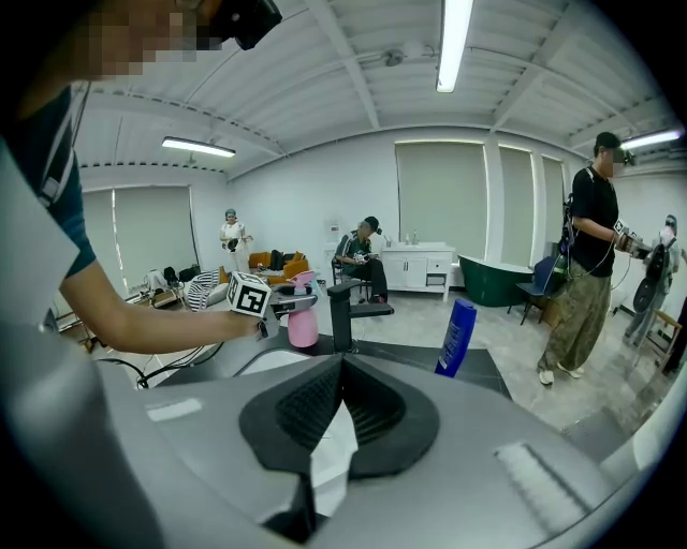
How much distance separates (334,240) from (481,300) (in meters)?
2.605

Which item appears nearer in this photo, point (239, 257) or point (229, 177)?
point (239, 257)

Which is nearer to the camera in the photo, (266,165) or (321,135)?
(321,135)

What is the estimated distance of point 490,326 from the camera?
1523mm

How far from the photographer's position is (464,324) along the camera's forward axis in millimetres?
254

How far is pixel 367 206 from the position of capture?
2.749 m

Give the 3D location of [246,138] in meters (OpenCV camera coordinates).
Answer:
(-1.602, -2.250, 1.954)

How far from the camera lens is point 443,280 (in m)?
2.207

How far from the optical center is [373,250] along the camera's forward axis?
2.727 meters

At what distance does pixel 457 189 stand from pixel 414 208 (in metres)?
0.843

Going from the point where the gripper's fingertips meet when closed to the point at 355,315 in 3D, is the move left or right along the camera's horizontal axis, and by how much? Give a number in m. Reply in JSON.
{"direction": "right", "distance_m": 0.038}

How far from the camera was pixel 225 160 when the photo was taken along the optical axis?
2.696 m

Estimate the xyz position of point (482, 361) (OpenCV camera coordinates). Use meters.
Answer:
(0.376, 0.235, 0.328)

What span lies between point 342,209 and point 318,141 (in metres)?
1.376

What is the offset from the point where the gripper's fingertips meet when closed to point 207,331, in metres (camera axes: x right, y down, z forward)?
(-0.283, 0.068, 0.170)

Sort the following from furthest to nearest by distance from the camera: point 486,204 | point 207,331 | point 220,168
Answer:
point 220,168 > point 486,204 > point 207,331

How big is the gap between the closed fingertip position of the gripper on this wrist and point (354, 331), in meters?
1.780

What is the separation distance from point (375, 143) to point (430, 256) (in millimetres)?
2185

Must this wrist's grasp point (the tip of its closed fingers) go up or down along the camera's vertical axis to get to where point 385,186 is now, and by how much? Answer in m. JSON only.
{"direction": "up", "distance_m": 1.599}

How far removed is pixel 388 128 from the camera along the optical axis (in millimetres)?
2020

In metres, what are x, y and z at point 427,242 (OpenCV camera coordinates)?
(1.448, -0.561, 2.589)

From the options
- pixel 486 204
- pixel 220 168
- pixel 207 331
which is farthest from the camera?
pixel 220 168

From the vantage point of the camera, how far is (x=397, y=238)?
2764mm

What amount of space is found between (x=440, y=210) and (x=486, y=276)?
1334 mm

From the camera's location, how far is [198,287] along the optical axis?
2738mm

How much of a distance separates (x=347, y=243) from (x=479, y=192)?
2504 mm

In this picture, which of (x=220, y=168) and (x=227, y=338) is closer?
(x=227, y=338)
